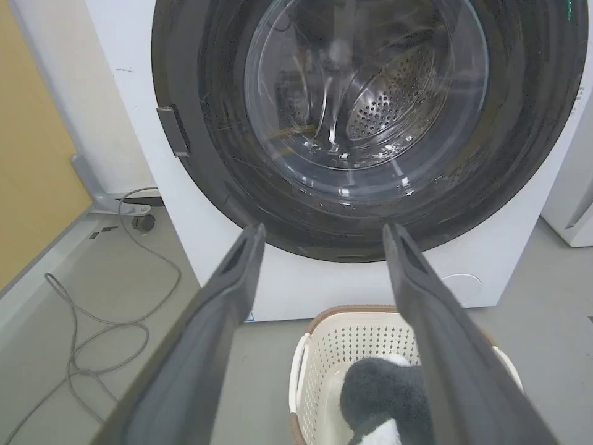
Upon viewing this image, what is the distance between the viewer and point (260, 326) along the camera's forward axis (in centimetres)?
69.2

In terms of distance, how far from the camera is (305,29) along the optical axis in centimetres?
35.9

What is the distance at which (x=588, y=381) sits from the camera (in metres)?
0.489

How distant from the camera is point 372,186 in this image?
473mm

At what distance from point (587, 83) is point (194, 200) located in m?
0.563

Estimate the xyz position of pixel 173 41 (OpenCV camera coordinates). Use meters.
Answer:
(-0.129, -0.190, 0.322)

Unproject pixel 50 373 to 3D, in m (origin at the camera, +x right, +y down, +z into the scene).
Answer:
(-0.524, 0.322, 0.683)

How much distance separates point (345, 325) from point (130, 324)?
0.530 meters

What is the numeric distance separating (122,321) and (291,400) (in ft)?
1.795

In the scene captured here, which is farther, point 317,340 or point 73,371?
point 73,371

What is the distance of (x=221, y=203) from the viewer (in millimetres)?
439

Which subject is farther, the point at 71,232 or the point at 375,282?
the point at 71,232

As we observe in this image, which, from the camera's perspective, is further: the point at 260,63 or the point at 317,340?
the point at 317,340

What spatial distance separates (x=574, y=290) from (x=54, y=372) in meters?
1.181

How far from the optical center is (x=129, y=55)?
0.356 metres

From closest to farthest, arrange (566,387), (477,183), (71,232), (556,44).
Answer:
(556,44)
(477,183)
(566,387)
(71,232)

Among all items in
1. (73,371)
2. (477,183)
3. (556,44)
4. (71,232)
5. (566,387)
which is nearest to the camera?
(556,44)

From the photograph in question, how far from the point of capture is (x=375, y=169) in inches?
18.42

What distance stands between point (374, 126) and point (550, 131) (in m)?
0.230

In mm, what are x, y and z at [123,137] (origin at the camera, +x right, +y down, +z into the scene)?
(-542, -268, 993)

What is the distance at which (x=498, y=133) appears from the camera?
366mm

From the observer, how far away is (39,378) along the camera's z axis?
2.218 feet

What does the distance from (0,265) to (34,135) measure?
34.9 cm
